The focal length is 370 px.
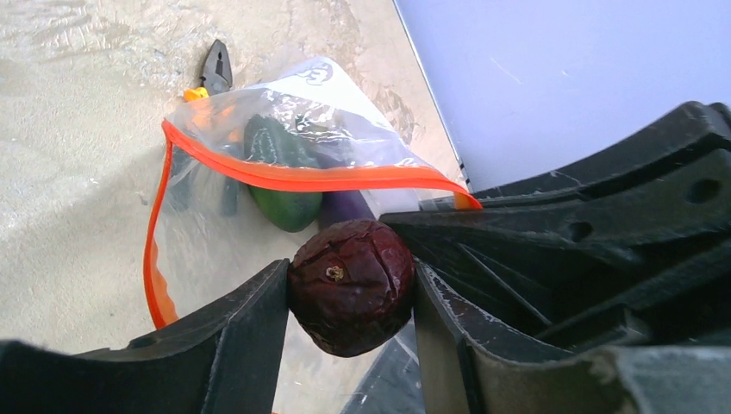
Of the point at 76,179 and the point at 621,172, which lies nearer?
the point at 621,172

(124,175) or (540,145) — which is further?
(540,145)

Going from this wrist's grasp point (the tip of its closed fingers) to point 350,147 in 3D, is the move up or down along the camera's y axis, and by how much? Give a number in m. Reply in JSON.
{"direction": "up", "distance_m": 0.047}

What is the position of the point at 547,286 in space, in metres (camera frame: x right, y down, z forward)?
(0.068, 0.030, 0.141)

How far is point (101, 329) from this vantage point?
0.226 metres

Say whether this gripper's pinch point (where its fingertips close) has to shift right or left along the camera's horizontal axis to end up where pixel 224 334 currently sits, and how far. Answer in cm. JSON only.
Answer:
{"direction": "left", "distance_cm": 2.4}

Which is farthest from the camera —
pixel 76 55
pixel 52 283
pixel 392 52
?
pixel 392 52

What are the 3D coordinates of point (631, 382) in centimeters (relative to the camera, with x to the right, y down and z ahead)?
(2.4, 1.6, 3.3)

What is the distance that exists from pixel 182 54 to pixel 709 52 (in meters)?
0.569

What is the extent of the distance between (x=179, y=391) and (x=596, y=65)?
0.595 meters

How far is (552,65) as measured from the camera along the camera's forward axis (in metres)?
0.524

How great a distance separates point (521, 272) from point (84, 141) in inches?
10.44

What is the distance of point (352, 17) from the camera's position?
454 mm

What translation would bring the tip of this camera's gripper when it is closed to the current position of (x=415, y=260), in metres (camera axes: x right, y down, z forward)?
(0.026, -0.003, 0.006)

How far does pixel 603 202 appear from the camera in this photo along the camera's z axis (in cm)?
11.7

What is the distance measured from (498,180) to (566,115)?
0.156 m

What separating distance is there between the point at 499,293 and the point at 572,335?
0.030 meters

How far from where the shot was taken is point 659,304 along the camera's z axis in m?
0.114

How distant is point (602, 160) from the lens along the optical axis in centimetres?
13.0

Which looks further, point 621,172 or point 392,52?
point 392,52

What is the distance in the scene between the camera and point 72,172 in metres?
0.227

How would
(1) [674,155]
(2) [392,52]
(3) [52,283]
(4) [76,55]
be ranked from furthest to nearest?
(2) [392,52] > (4) [76,55] > (3) [52,283] > (1) [674,155]

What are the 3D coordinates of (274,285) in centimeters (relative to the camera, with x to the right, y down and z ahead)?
(-3.2, 2.5, 12.2)

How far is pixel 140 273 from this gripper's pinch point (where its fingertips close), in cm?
17.8

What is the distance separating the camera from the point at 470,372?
0.070m

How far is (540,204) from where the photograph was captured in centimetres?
13.3

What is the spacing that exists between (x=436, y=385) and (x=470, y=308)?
25 millimetres
